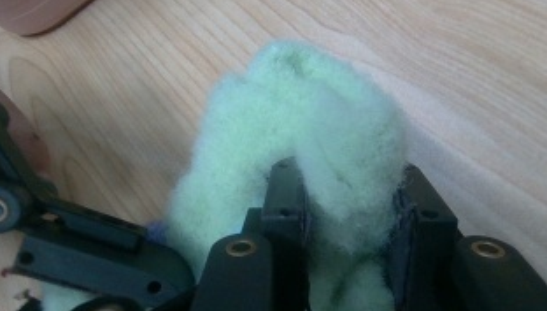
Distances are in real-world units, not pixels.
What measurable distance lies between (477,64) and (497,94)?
0.015 meters

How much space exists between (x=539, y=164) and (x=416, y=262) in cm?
7.7

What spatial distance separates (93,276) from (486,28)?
0.159 meters

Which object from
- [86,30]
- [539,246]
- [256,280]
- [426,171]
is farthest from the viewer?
[86,30]

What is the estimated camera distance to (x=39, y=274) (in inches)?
3.79

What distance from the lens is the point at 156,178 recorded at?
163mm

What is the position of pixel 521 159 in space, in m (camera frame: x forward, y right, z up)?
(0.120, 0.083, -0.001)

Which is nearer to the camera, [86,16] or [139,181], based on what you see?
[139,181]

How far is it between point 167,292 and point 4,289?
12.1 cm

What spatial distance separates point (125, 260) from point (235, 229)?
0.025m

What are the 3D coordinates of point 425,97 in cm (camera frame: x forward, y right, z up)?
(14.1, 5.7, 2.2)

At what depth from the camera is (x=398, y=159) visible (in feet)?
0.282

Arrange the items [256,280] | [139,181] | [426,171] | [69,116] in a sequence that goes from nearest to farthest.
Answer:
[256,280] < [426,171] < [139,181] < [69,116]

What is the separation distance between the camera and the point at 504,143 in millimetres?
124

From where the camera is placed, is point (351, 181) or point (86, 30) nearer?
point (351, 181)

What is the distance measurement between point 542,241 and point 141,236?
0.114 m

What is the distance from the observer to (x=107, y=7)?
0.223m

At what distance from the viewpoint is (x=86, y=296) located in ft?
0.289

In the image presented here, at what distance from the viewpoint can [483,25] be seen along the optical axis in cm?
14.7

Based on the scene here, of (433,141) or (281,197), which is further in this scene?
(433,141)

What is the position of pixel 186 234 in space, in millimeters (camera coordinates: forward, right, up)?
(96, -21, -20)

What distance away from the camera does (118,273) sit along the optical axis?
0.293 ft

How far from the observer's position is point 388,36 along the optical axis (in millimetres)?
158
